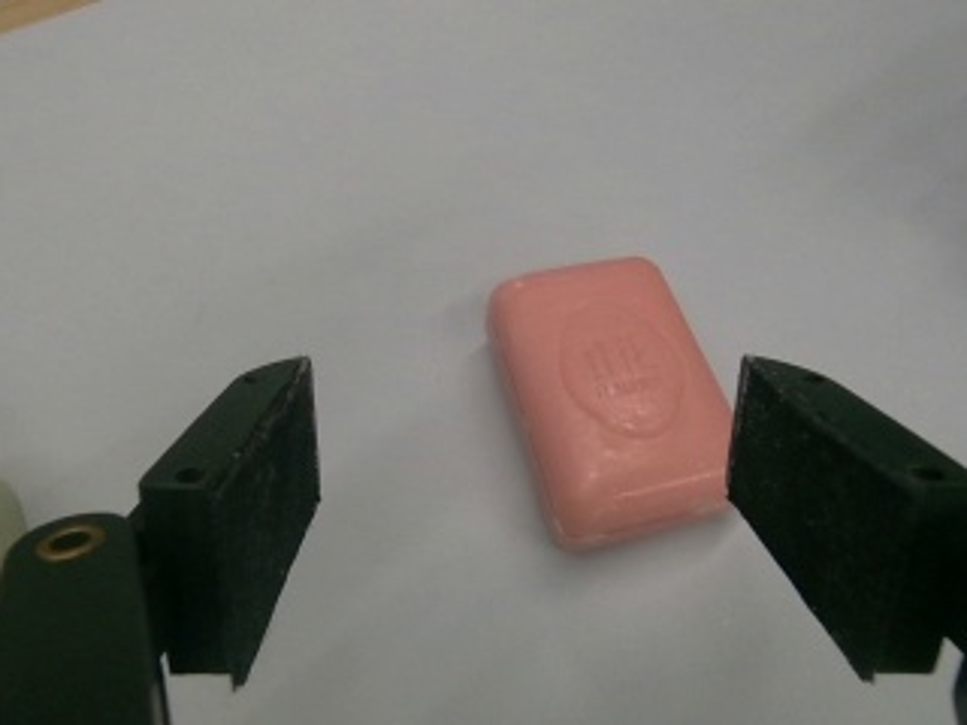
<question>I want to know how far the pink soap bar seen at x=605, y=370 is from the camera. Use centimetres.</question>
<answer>17.2 centimetres</answer>
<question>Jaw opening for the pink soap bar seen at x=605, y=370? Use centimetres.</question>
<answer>5.1 centimetres</answer>
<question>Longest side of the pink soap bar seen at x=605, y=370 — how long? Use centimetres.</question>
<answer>7.5 centimetres</answer>
